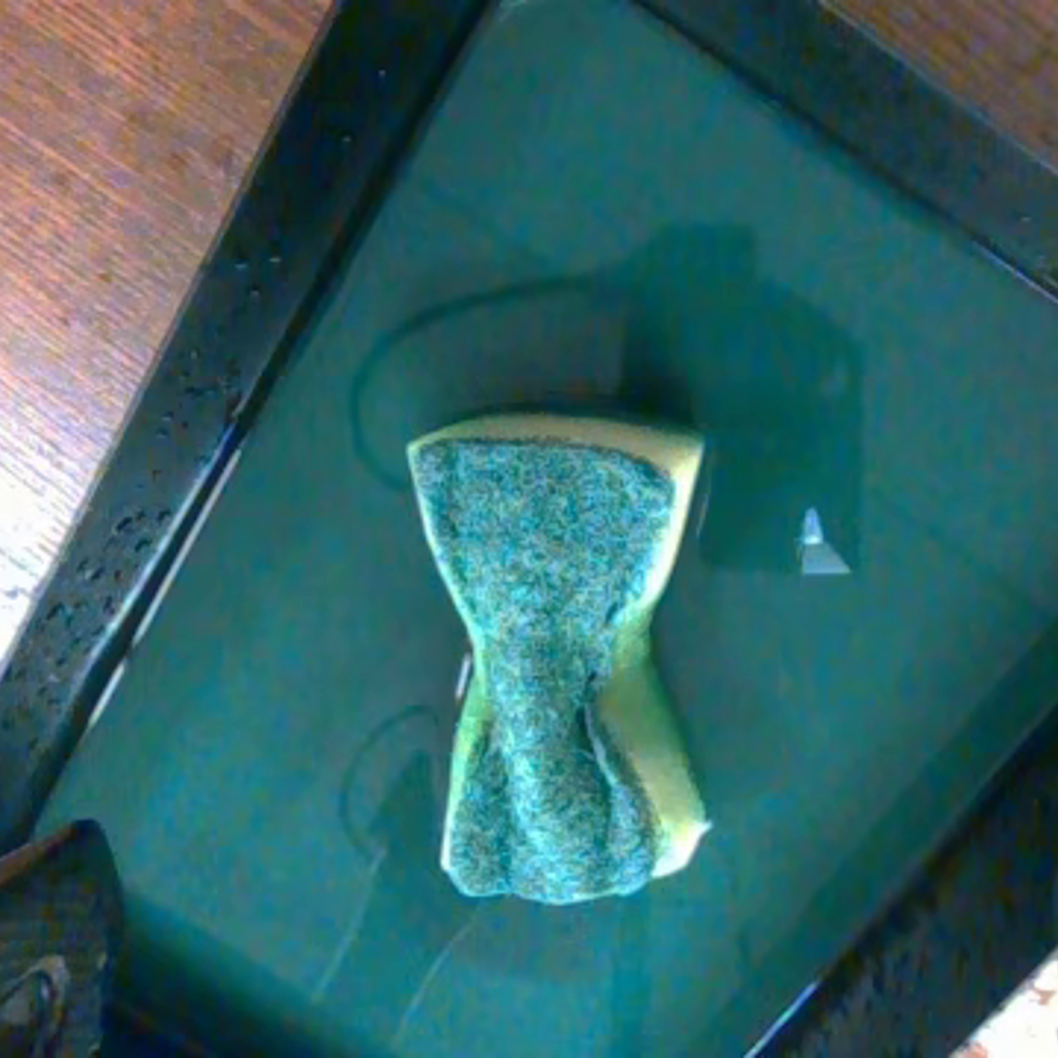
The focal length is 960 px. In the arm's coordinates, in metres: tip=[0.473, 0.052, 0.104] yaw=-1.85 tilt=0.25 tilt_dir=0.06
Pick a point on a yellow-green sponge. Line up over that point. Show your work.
Yellow-green sponge: at (551, 489)
Spot straight below the gripper: (628, 614)
Gap right in the picture ~ -0.014 m
Gap up in the picture ~ 0.023 m
Picture right, in the arm's axes = (cos(yaw), sin(yaw)) = (cos(-1.85), sin(-1.85)) = (-0.276, -0.961)
Picture up, in the arm's axes = (-sin(yaw), cos(yaw)) = (0.961, -0.276)
Move = gap right * picture right + gap up * picture up = -0.014 * (-0.276, -0.961) + 0.023 * (0.961, -0.276) = (0.026, 0.007) m
New position = tip + move = (0.473, 0.052) + (0.026, 0.007) = (0.499, 0.059) m
Distance to move = sqrt(0.026**2 + 0.007**2) = 0.027 m
Lined up to begin with (within 0.02 m)? 0.027 >= 0.02, so no
